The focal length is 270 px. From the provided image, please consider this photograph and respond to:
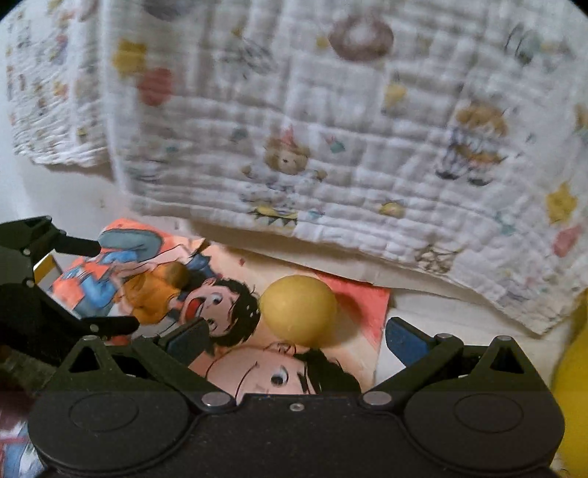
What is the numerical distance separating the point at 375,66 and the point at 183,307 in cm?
25.1

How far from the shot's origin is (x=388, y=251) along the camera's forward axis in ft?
0.63

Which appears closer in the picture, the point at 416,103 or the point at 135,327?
the point at 416,103

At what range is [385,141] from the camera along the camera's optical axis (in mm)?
151

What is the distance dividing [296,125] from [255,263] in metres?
0.15

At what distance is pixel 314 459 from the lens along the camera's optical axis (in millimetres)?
38

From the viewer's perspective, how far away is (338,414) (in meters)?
0.05

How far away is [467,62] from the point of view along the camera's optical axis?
103 millimetres

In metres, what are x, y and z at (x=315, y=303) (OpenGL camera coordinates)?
(0.013, -0.037, -0.202)

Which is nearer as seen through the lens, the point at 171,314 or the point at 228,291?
the point at 171,314

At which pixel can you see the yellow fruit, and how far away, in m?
(298,308), 0.201 m

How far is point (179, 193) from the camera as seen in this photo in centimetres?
18.5

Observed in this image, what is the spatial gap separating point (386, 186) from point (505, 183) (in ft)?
0.27

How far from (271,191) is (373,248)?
8.4cm

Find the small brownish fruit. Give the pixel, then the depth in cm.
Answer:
(175, 274), 25.3 cm

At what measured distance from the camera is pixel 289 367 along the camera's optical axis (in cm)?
20.8

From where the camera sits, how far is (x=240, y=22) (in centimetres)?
12.2

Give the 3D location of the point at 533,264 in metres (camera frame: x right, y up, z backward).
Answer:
(0.174, -0.008, -0.147)

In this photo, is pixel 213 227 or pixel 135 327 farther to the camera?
pixel 213 227
